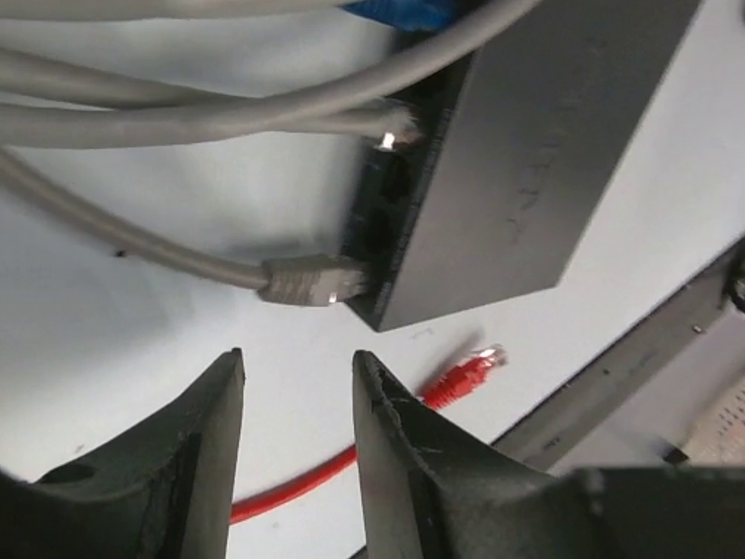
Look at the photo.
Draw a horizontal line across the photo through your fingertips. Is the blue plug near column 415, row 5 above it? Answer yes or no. yes
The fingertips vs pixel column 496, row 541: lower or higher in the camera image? higher
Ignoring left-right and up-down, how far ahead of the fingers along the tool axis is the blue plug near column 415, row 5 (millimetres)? 45 mm
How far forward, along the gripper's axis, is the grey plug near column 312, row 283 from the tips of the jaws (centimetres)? 2.1 cm
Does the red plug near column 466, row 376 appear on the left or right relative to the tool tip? right
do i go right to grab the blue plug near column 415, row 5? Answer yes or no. yes
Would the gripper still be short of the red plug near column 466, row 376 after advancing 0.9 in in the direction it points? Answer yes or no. yes
